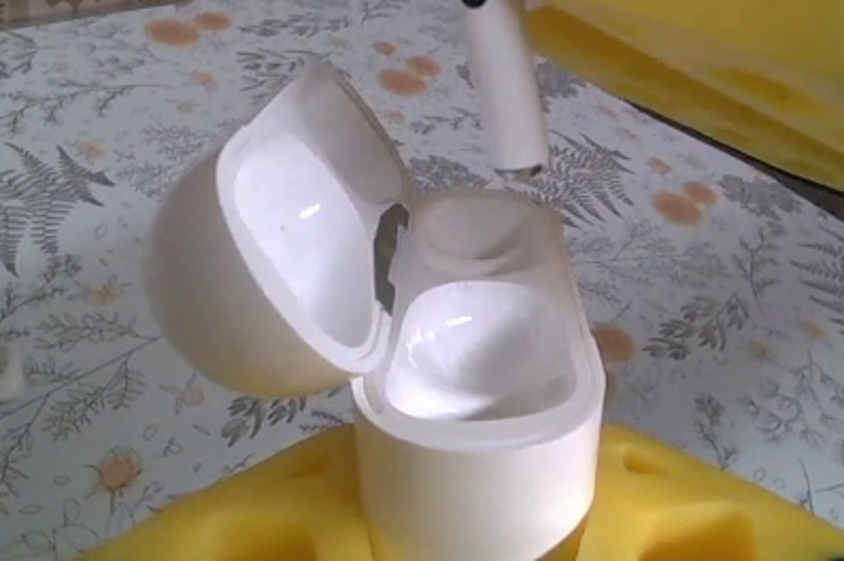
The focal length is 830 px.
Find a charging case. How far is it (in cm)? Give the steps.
Position in the image: (307, 273)
Edge pixels: (242, 128), (575, 545)
Span in pixels = √((575 - 242)² + (545 - 128)²) = 534 px
Physical span ≈ 4.4 cm
Depth = focal length · physical span / span in pixels = 830 · 4.4 / 534 = 6.8 cm
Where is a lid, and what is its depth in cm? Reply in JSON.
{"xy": [226, 307], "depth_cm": 5.8}
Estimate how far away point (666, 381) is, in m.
0.48
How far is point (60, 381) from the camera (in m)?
0.37
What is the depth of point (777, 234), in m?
0.64
